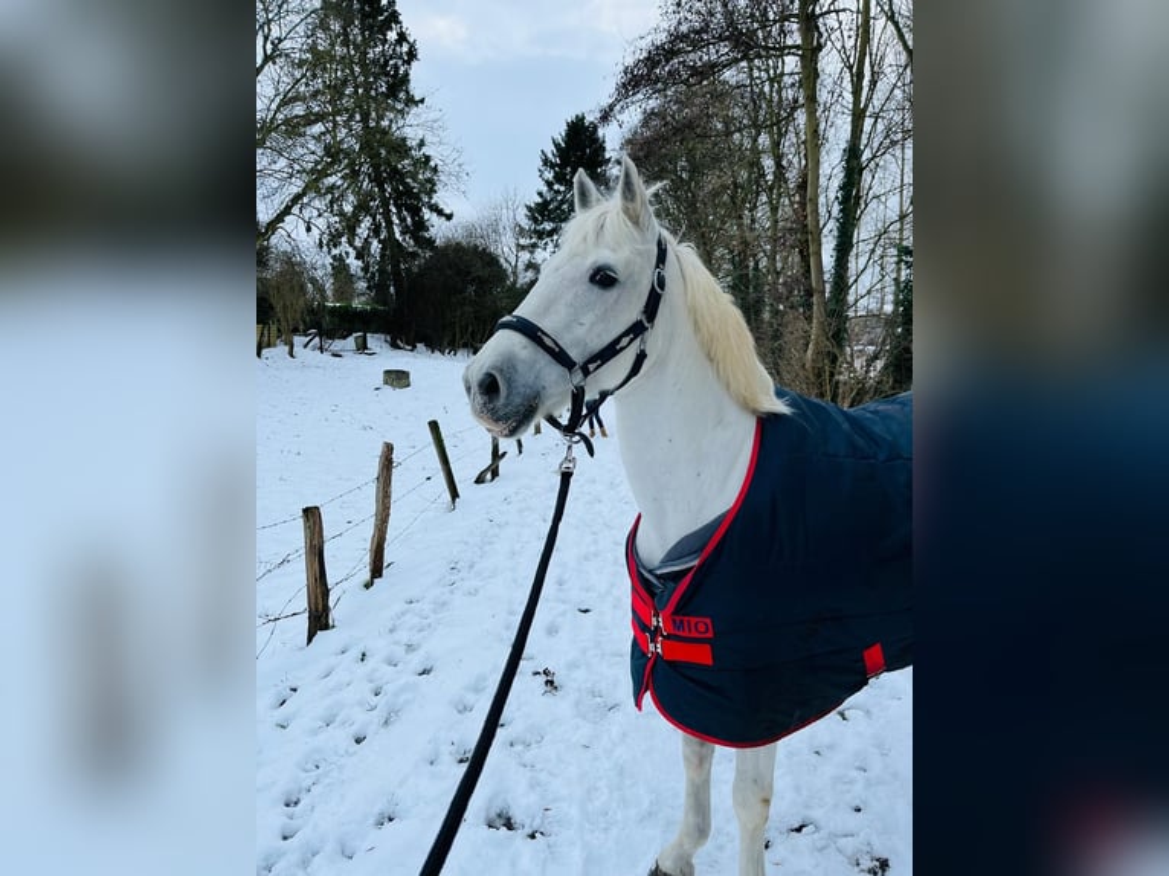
The distance from the camera to the navy horse blanket comes out to 1.6m.
